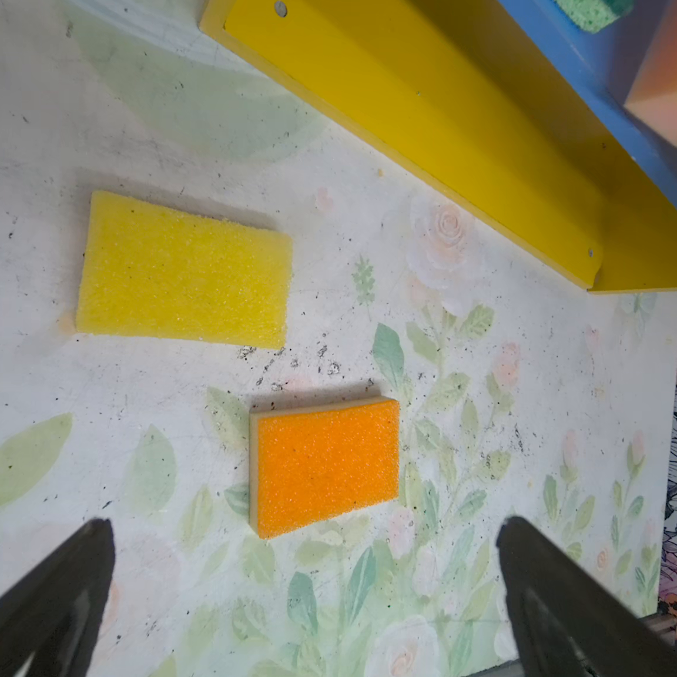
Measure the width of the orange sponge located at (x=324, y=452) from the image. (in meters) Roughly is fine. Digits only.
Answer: 0.07
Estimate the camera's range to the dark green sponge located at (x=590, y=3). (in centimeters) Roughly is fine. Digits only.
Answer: 18
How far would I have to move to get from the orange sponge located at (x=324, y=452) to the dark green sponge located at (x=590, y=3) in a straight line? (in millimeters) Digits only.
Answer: 263
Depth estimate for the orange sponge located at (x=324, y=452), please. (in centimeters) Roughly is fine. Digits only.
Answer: 27
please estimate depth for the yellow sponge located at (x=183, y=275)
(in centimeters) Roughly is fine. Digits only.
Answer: 22
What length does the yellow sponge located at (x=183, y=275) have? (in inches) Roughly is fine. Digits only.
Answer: 4
